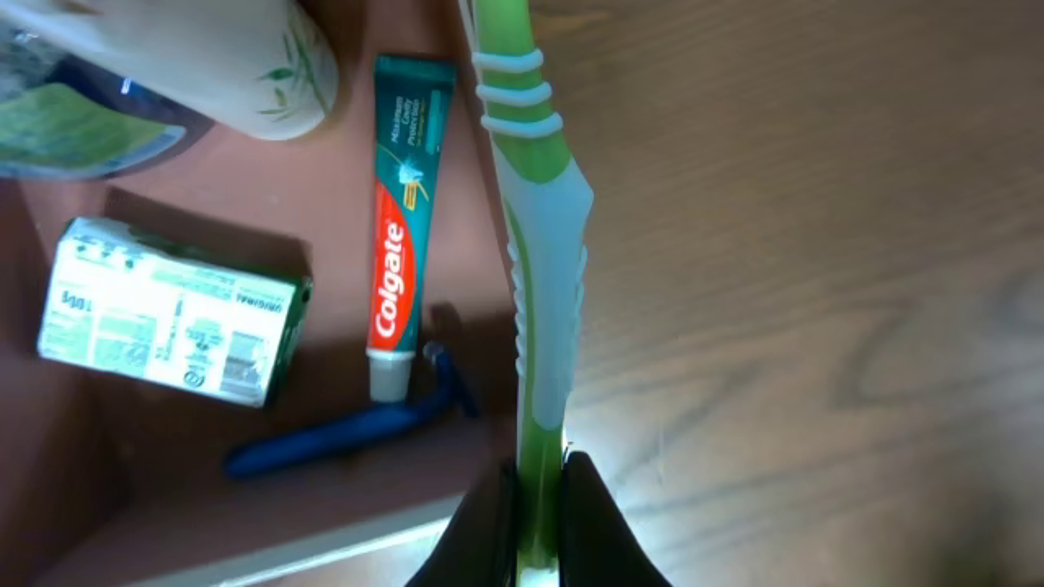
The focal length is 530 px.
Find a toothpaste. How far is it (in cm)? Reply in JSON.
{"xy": [411, 80], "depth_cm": 21.8}
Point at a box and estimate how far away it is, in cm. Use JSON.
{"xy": [124, 512], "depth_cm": 22.5}
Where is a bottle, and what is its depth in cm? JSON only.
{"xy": [234, 56], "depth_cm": 12.0}
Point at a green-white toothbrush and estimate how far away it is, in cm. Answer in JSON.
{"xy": [545, 189], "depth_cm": 7.0}
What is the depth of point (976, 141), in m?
0.27
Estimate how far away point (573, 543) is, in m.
0.06
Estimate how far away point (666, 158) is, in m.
0.25
